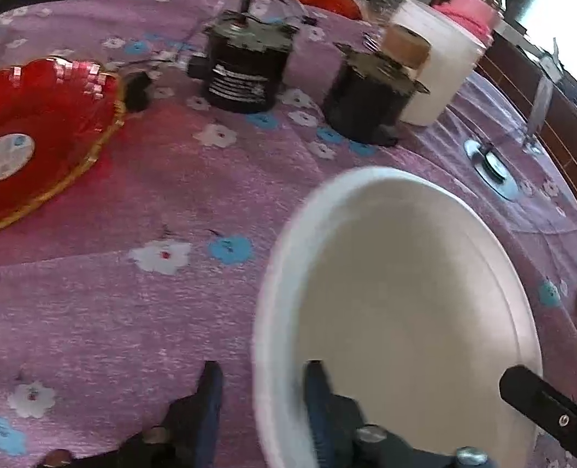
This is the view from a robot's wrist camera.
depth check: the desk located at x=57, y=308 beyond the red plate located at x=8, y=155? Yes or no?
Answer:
No.
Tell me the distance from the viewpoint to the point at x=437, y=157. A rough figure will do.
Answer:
27cm.
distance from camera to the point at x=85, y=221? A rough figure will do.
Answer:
14cm.
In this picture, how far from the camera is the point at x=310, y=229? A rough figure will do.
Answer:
10cm.
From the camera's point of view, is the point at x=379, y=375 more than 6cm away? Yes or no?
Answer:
Yes.
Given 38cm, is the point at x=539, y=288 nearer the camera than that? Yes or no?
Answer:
Yes.
